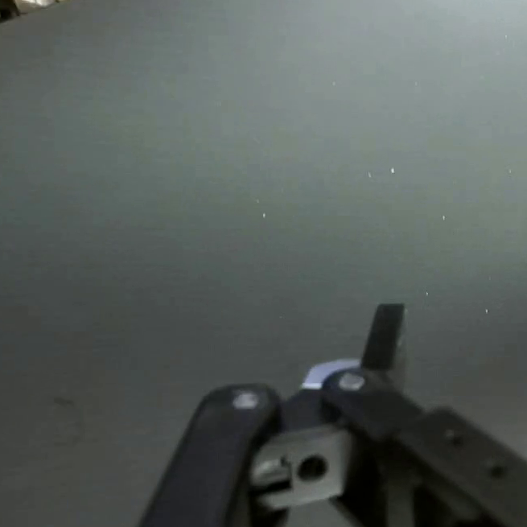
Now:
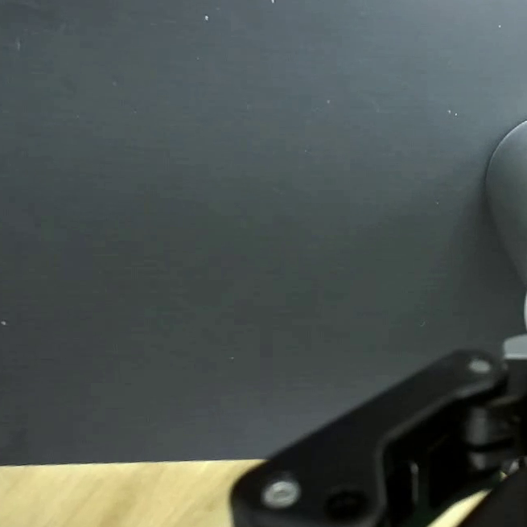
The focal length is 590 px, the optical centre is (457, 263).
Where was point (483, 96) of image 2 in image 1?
out of view
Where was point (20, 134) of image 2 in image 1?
hidden
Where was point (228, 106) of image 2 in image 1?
[511, 363]
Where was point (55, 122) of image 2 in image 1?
hidden
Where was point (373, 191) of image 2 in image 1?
out of view
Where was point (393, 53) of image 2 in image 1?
out of view
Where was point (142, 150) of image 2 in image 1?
[455, 407]
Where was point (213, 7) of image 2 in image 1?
[491, 302]
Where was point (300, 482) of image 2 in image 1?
on the gripper
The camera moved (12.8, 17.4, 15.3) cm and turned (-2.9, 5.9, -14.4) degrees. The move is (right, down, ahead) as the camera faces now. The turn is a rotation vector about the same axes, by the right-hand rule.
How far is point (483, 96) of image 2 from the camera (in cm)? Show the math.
Same point in image 1: out of view, so can't triangulate
Depth ≈ 40.1 cm
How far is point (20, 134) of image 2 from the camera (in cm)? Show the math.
Same point in image 1: hidden, so can't triangulate
Depth ≈ 40.5 cm
